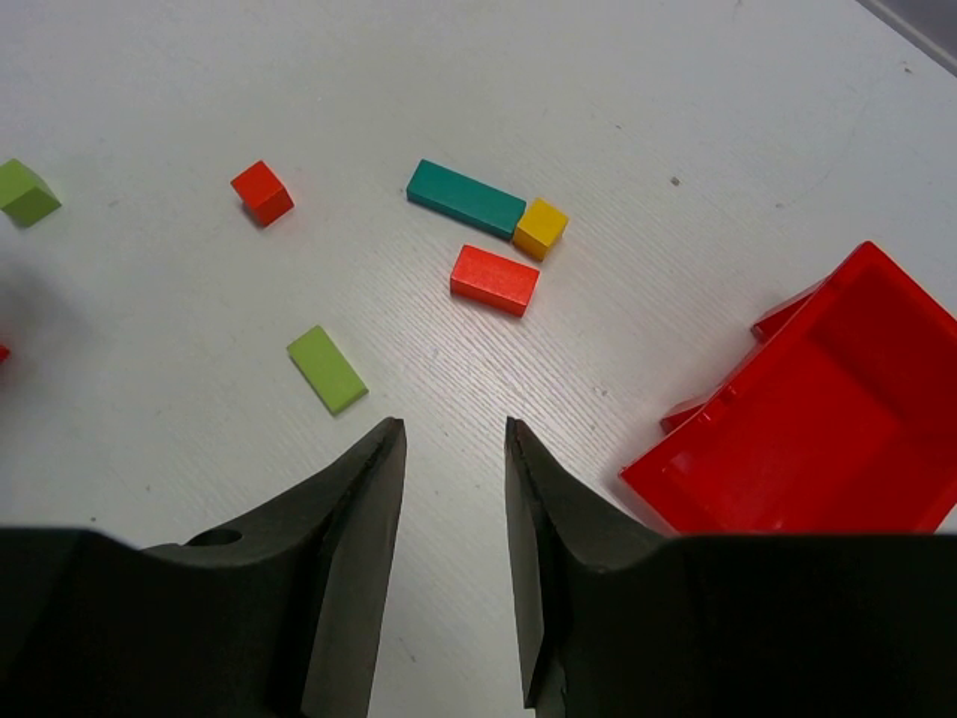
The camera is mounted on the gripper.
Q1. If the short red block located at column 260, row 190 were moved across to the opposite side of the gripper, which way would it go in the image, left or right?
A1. right

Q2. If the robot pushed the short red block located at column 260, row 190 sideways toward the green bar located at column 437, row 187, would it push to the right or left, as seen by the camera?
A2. right

